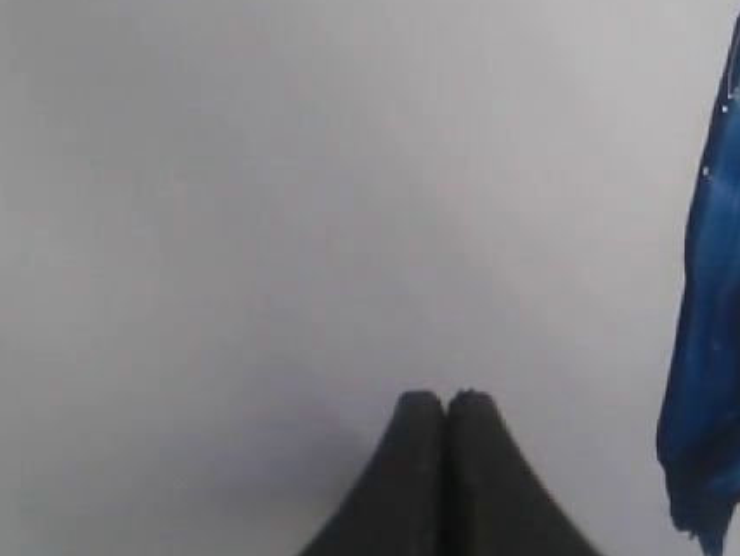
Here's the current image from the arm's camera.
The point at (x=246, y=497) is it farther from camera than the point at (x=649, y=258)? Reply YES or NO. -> NO.
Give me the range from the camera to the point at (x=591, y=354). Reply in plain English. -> The point at (x=591, y=354) appears at a camera distance of 0.144 metres.
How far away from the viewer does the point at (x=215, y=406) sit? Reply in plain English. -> The point at (x=215, y=406) appears at a camera distance of 0.121 metres.
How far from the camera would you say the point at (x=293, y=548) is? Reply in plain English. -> Seen from the camera, the point at (x=293, y=548) lies at a depth of 0.125 metres.
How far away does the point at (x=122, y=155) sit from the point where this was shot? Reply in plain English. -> From where the picture was taken, the point at (x=122, y=155) is about 0.116 metres away.
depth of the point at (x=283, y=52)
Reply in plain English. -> From the lens, the point at (x=283, y=52) is about 0.124 metres away.
